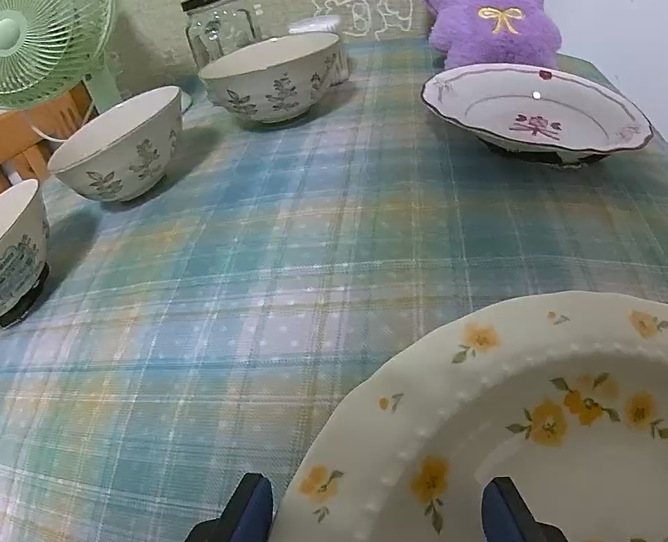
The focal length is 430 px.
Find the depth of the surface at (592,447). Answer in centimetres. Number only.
11.2
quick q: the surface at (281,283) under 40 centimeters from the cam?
Yes.
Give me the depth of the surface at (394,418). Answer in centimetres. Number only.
11.0
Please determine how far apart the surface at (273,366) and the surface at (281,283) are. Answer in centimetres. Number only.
5.2
